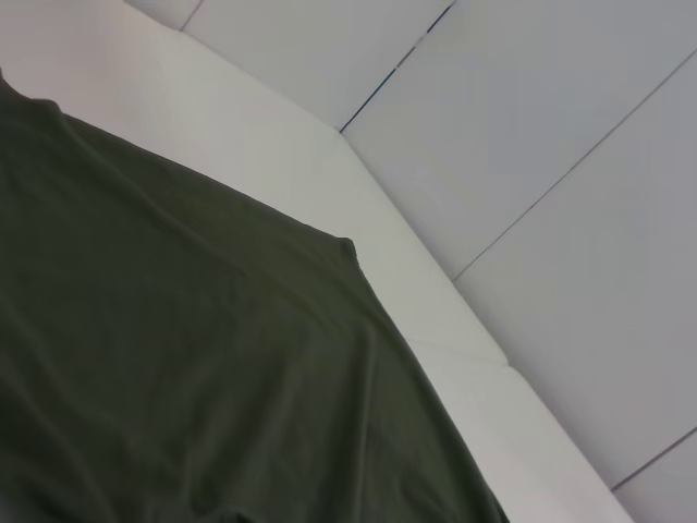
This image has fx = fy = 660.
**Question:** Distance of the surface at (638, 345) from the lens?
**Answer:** 94.0 cm

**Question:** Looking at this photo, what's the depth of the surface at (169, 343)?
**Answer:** 43.5 cm

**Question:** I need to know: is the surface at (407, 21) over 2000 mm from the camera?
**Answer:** no

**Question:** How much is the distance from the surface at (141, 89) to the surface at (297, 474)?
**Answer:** 48.8 cm

